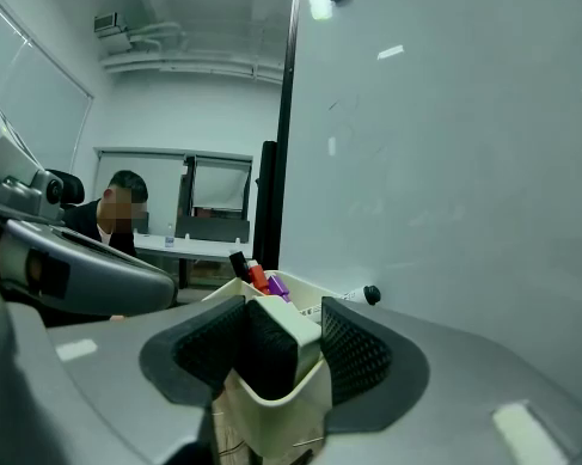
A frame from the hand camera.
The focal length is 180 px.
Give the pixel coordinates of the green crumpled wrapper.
There isn't a green crumpled wrapper in this view.
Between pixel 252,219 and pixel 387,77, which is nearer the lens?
Closer: pixel 387,77
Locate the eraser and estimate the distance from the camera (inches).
259,354, 4.1 in
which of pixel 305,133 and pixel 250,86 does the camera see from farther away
Pixel 250,86 sits farther back.
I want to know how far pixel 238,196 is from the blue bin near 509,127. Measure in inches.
I can't tell, because I don't see any blue bin.
